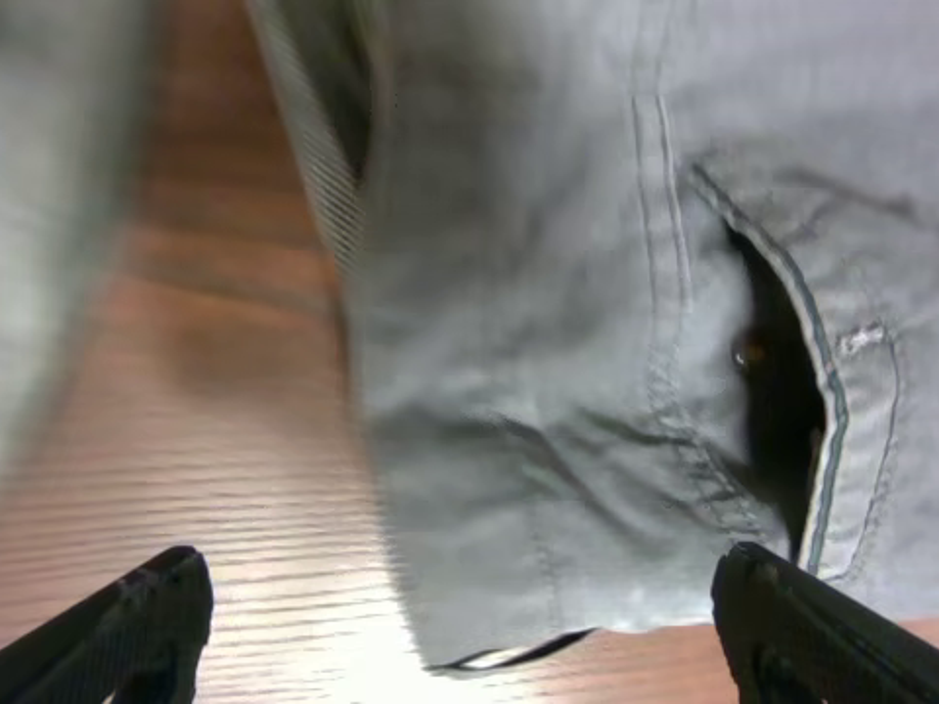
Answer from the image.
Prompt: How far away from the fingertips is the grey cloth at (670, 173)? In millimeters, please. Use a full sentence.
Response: From the fingertips, the distance to the grey cloth at (670, 173) comes to 157 millimeters.

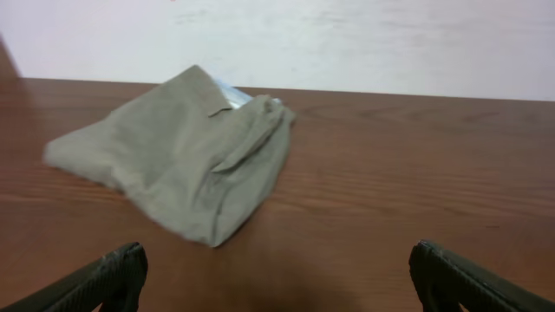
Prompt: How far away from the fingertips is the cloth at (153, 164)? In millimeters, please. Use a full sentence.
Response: From the fingertips, the distance to the cloth at (153, 164) comes to 270 millimeters.

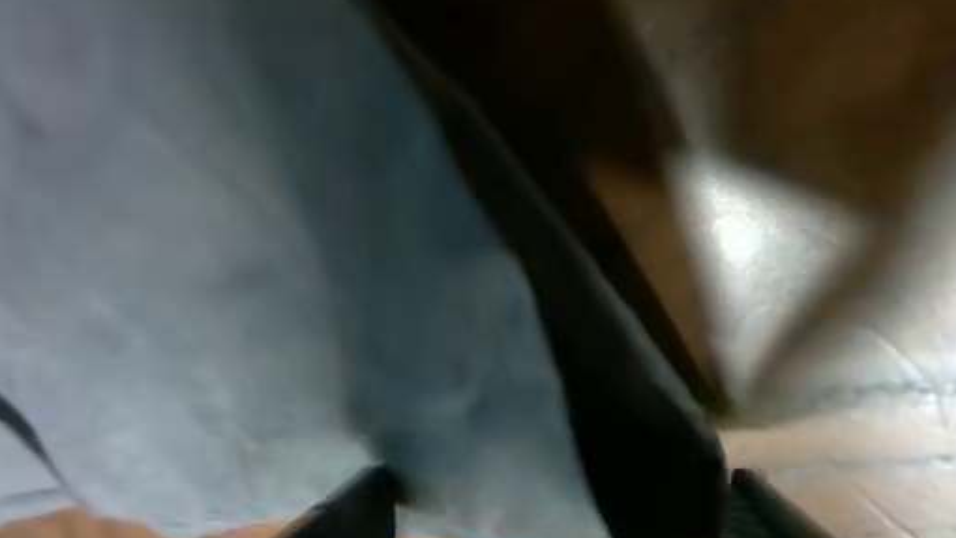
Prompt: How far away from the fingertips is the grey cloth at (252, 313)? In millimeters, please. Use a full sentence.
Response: From the fingertips, the distance to the grey cloth at (252, 313) comes to 67 millimeters.

